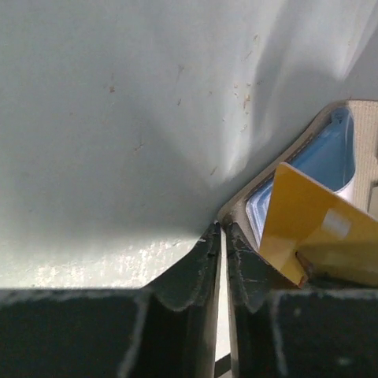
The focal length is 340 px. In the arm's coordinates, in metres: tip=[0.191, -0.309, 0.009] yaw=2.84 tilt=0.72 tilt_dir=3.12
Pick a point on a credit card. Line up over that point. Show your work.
Credit card: at (329, 232)
Going straight down, the gripper lands at: (216, 228)
Offset right in the image ≈ 0.016 m
Offset up in the image ≈ 0.022 m
Image right, in the arm's axes = (cos(yaw), sin(yaw)) = (cos(2.84), sin(2.84)) = (-0.955, 0.297)
Image up, in the arm's axes = (-sin(yaw), cos(yaw)) = (-0.297, -0.955)
Move = offset right × image right + offset up × image up = 0.016 × (-0.955, 0.297) + 0.022 × (-0.297, -0.955) = (-0.022, -0.016) m
Goal = tip + move = (0.191, -0.309) + (-0.022, -0.016) = (0.169, -0.325) m
Distance to move = √((-0.022)² + (-0.016)²) = 0.027 m
Lined up to begin with (within 0.02 m)? 0.027 ≥ 0.02, so no
